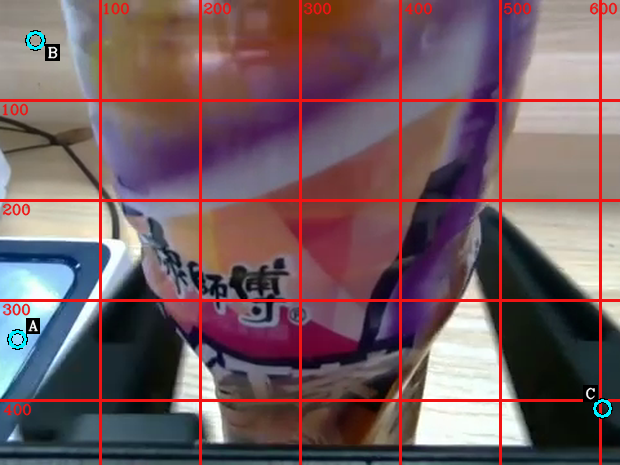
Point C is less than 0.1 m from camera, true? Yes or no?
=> Yes.
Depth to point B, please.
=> ~0.439 m.
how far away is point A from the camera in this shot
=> ~0.152 m.
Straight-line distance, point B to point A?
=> ~0.417 m.
